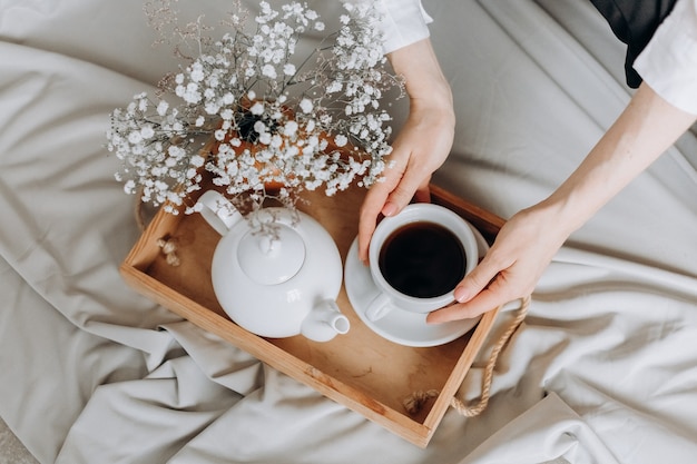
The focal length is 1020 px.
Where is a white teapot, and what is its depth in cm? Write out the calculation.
Pixel: (275, 273)
Edges: (198, 200), (345, 333)
Span in the image = √((345 - 198)² + (333 - 200)²) = 198 px
True span ≈ 19.1 cm
Distance from the camera = focal length × true span / span in the image = 1020 × 19.1 / 198 = 98.4 cm
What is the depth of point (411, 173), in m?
1.028
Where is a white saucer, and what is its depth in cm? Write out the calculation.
Pixel: (401, 318)
Edges: (344, 284), (465, 333)
Span in the image = √((465 - 344)² + (333 - 284)²) = 131 px
True span ≈ 13.4 cm
Distance from the camera = focal length × true span / span in the image = 1020 × 13.4 / 131 = 104.3 cm
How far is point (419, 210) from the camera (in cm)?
103.9
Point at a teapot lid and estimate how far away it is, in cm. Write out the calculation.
Pixel: (272, 255)
Edges: (238, 262), (304, 248)
Span in the image = √((304 - 238)² + (262 - 248)²) = 67 px
True span ≈ 6.3 cm
Distance from the camera = focal length × true span / span in the image = 1020 × 6.3 / 67 = 95.9 cm
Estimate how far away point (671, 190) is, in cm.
121.1
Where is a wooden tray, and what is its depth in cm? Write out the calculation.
Pixel: (297, 356)
Edges: (134, 246), (461, 376)
Span in the image = √((461 - 134)² + (376 - 246)²) = 352 px
True span ≈ 36.6 cm
Distance from the camera = focal length × true span / span in the image = 1020 × 36.6 / 352 = 106.1 cm
